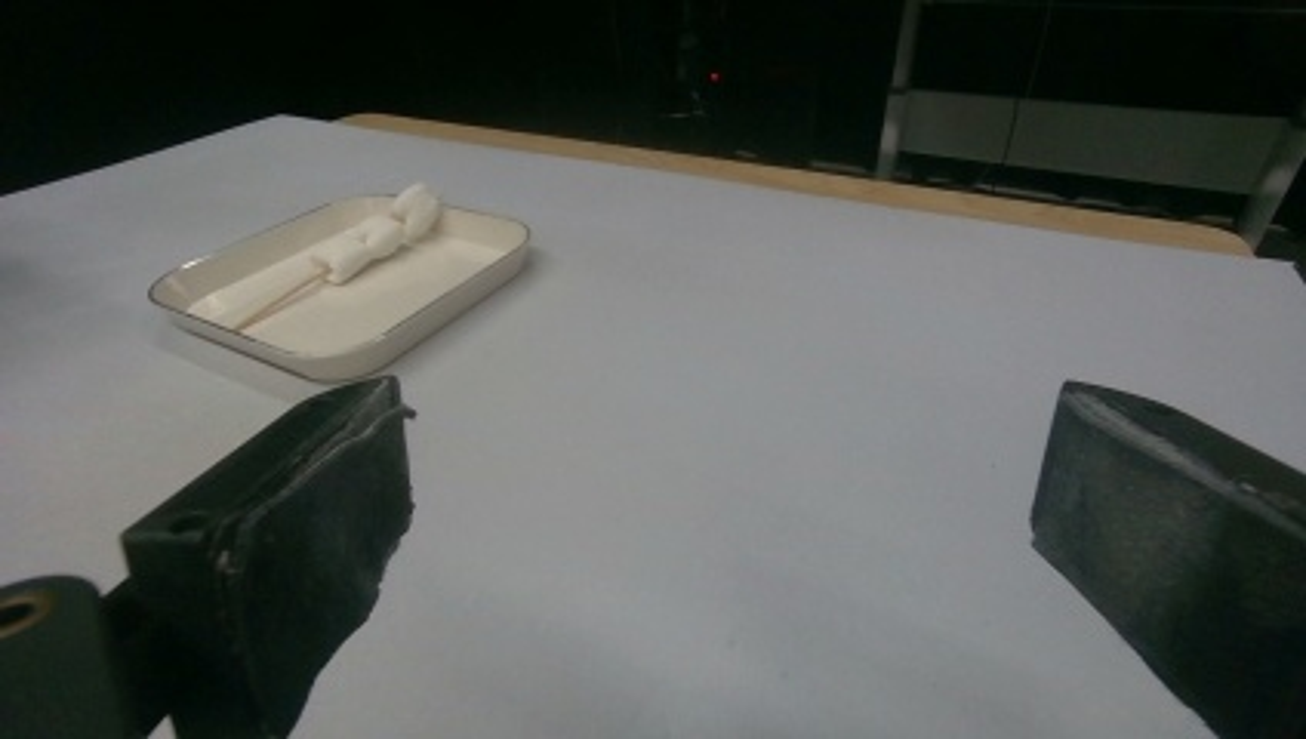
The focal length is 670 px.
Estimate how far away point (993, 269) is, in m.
0.35
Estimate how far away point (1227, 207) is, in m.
1.43
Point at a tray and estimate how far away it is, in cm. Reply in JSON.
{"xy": [352, 324], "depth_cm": 32.4}
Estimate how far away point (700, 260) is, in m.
0.37
